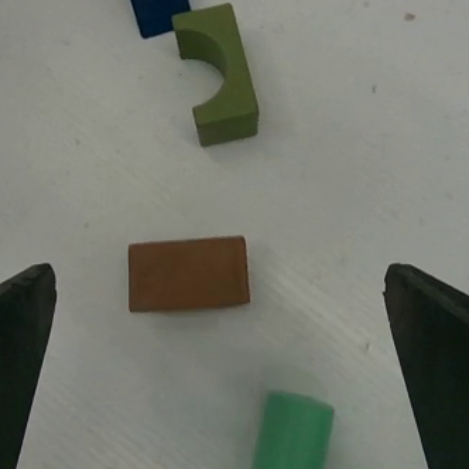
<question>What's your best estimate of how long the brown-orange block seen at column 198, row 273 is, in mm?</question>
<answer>It's about 51 millimeters long.</answer>
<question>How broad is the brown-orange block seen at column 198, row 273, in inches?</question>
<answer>It's about 1.2 inches across.</answer>
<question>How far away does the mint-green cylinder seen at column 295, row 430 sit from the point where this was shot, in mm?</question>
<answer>It's about 218 millimeters away.</answer>
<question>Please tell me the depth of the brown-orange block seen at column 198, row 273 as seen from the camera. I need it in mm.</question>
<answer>Around 239 millimeters.</answer>
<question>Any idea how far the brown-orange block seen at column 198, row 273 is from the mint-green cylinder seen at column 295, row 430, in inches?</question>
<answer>It comes to 2.9 inches.</answer>
